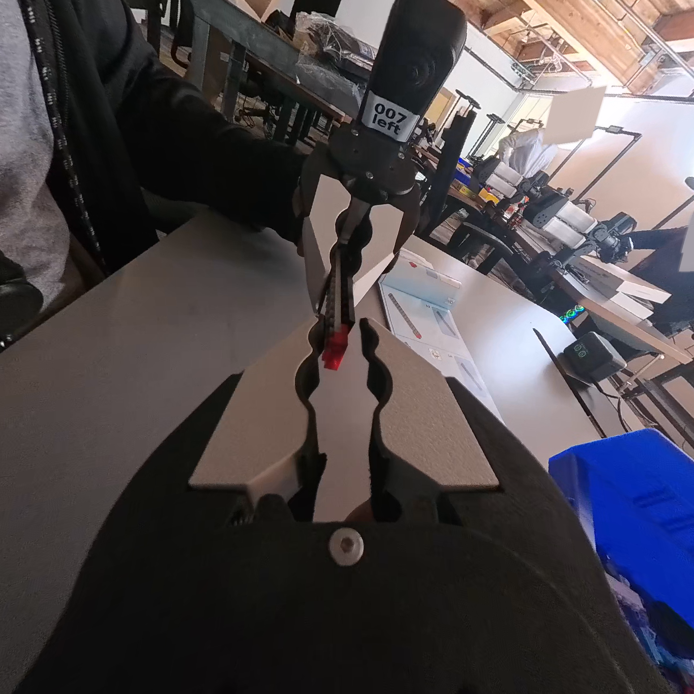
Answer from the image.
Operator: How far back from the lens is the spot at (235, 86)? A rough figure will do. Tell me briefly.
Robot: 193 centimeters, roughly.
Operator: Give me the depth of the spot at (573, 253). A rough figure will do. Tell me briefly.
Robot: 119 centimeters.
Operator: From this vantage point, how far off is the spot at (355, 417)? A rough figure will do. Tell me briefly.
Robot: About 23 centimeters.
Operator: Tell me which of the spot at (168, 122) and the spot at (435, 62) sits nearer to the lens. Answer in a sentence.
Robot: The spot at (435, 62) is the nearer one.
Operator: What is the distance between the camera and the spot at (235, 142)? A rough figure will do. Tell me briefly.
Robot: Somewhere near 31 centimeters.
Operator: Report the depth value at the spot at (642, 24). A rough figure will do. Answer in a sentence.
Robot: I'd estimate 354 centimeters.
